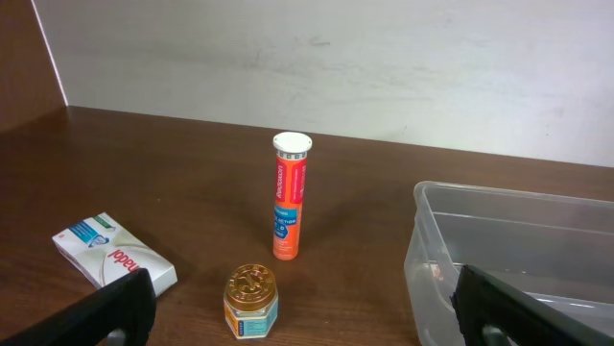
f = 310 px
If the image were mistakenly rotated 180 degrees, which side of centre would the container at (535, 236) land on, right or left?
left
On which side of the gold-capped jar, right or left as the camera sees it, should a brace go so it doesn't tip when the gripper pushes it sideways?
left
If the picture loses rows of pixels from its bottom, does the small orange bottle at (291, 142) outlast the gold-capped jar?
yes
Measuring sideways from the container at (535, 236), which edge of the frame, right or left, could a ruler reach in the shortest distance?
right
